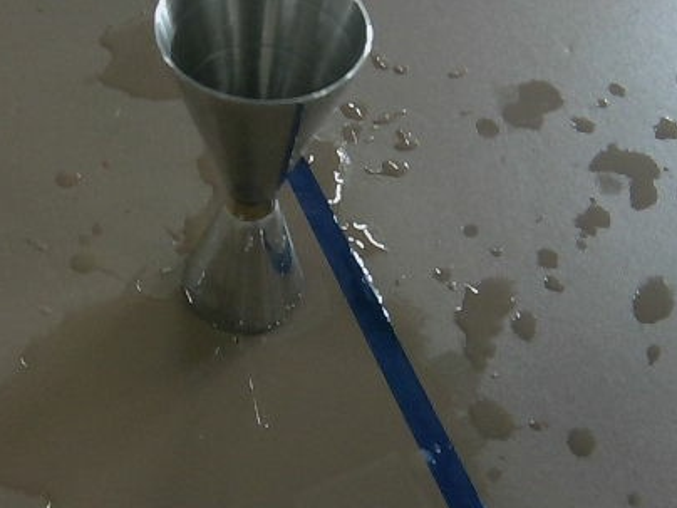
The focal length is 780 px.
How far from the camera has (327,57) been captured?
190mm

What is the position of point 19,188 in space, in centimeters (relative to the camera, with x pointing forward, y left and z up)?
(27.4, 11.5, 2.4)

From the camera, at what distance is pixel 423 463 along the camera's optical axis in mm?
244

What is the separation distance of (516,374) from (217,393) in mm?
100

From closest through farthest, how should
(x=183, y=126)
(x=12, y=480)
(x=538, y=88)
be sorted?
(x=12, y=480) < (x=183, y=126) < (x=538, y=88)

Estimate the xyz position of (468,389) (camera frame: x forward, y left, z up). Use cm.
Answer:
(26.0, -4.3, -4.5)

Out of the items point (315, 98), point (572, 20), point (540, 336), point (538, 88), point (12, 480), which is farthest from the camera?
point (572, 20)

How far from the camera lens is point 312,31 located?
19.0cm

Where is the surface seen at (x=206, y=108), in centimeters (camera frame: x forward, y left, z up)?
(17.1, 2.9, 3.2)

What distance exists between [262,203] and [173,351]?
0.213ft

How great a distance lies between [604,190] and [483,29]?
0.09 m

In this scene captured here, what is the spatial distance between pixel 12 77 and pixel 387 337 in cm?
17.8

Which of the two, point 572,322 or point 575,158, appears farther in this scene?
point 575,158

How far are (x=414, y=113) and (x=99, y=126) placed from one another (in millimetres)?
125

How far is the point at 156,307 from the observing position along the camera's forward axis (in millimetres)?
257

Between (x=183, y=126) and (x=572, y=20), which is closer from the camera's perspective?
(x=183, y=126)

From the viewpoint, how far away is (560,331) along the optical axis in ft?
0.91

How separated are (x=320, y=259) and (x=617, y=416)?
11.2 centimetres

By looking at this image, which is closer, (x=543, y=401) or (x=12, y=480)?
(x=12, y=480)

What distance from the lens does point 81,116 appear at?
0.969ft

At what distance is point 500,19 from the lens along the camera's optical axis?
35.8cm

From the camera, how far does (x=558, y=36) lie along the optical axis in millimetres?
357

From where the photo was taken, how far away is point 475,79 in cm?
33.6
